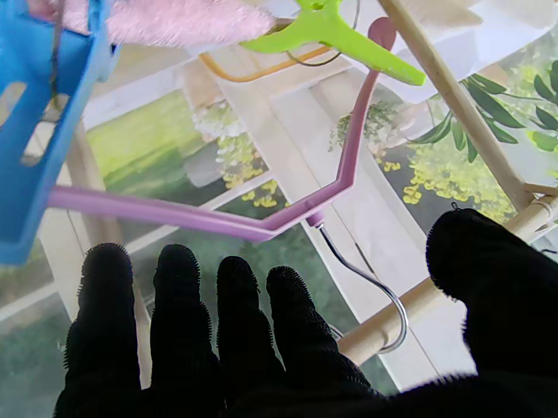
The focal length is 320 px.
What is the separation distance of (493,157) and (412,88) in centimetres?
27.3

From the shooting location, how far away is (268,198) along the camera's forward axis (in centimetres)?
42.2

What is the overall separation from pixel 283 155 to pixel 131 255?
24.1cm

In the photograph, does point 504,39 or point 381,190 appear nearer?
point 381,190

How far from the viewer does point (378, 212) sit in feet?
1.392

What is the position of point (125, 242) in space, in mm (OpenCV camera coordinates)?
(-202, 45, 414)

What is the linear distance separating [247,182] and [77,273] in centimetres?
25.1

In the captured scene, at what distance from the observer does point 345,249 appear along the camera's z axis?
407 millimetres

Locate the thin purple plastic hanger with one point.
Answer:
[239, 224]

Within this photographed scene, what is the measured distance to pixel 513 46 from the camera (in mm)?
499

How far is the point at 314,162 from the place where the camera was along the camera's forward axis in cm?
43.6

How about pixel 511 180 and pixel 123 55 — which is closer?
pixel 511 180

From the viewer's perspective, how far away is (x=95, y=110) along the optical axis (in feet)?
1.486

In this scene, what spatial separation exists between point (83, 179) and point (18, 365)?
354 mm

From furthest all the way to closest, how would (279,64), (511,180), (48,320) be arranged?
(279,64)
(48,320)
(511,180)

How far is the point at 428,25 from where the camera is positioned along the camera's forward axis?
506mm

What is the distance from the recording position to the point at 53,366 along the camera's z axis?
1.253 ft

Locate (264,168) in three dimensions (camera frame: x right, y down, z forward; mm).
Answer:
(-20, -55, 432)
